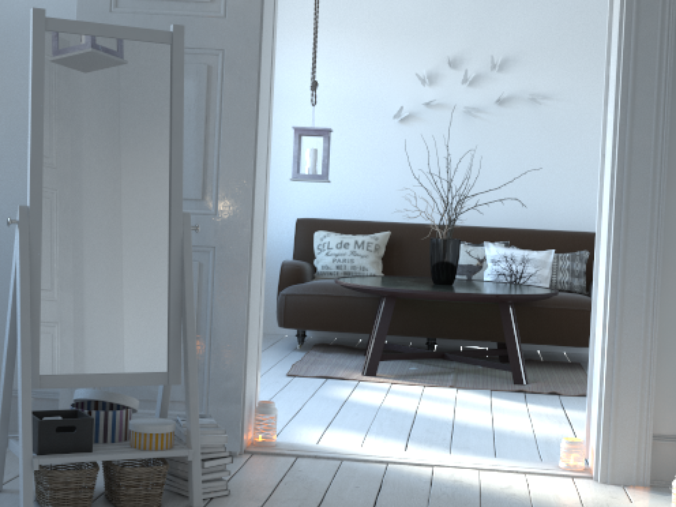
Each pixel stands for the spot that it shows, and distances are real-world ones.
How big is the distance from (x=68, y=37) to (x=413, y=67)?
493 centimetres

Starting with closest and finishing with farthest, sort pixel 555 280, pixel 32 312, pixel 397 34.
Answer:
pixel 32 312 < pixel 555 280 < pixel 397 34

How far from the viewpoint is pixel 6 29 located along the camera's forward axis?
15.0 feet

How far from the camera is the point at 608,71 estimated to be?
4.58m

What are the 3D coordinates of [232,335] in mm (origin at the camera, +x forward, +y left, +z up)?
(4414, 386, -301)

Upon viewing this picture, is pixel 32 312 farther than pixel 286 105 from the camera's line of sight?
No

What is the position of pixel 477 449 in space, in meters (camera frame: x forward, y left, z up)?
(4.83, -0.55, -0.78)

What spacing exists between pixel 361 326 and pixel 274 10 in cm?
313

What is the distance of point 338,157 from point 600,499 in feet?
15.4

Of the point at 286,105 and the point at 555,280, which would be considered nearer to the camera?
the point at 555,280

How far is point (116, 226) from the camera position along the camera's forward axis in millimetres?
3712

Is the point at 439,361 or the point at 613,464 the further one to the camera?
the point at 439,361

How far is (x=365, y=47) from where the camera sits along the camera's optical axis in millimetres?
8392

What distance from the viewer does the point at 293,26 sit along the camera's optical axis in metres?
8.44

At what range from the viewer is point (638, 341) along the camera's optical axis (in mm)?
4298

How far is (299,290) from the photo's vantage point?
7.57 m

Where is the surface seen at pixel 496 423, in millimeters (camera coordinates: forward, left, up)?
(5444, -711, -760)

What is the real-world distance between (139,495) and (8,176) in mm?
1549

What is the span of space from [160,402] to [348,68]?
15.9 feet

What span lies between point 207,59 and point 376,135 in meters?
4.10

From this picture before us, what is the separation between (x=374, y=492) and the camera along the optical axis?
4.01 meters

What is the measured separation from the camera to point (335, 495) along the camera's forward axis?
3.95 m

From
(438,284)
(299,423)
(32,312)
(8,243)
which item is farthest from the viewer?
(438,284)
